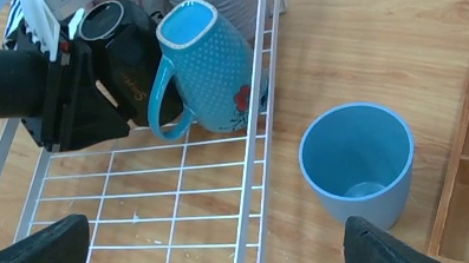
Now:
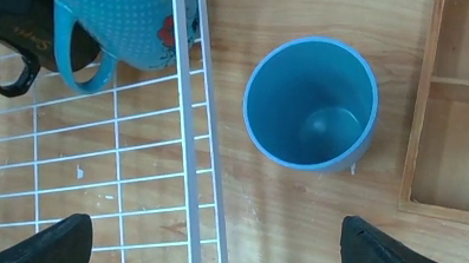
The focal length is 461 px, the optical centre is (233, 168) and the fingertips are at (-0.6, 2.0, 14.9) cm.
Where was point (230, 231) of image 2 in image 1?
out of view
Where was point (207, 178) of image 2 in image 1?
[257, 222]
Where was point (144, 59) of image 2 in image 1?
[218, 118]
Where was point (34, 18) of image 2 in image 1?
[140, 72]
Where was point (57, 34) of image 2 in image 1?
[157, 82]
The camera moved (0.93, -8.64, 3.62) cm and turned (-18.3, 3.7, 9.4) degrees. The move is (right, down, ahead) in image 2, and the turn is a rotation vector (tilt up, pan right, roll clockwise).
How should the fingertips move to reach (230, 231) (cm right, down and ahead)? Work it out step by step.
Same point in image 1: out of view, so can't triangulate
Estimated depth ≈ 38.1 cm
Right of the camera = (x - centre x) * depth / focal length = (230 - 233) * 38.1 / 461 = -0.2 cm
Down from the camera = (y - centre y) * depth / focal length = (231 - 168) * 38.1 / 461 = 5.2 cm
From the fingertips = (right, down, depth) - fingertips = (-0.2, 5.2, 38.1) - (-0.6, 2.0, 14.9) = (0.4, 3.2, 23.2) cm
Would the fingertips close on that exact spot? no
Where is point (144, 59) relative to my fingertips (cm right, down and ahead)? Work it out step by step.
Same point in image 1: (218, 118)
Lens distortion: small
Corrected for the turn = (218, 118) rotated by (18.3, -3.7, -9.4) degrees = (164, -36)
Shift in y = -36 - 59 = -95 px
Pixels from centre = -36 - 168 = -204 px
Depth = (focal length * move down - pixels from centre * move ahead) / shift = (461 * (-8.64) - (-204) * 3.62) / (-95) = (-3983.04 - (-738.48)) / (-95) = -3244.56 / (-95) = 34.2 cm
Right of the camera = (x - centre x) * depth / focal length = (144 - 233) * 34.2 / 461 = -6.6 cm
Down from the camera = (y - centre y) * depth / focal length = (59 - 168) * 34.2 / 461 = -8.1 cm
From the fingertips = (right, down, depth) - fingertips = (-6.6, -8.1, 34.2) - (-0.6, 2.0, 14.9) = (-6.0, -10.1, 19.3) cm
Would the fingertips close on that exact spot? no
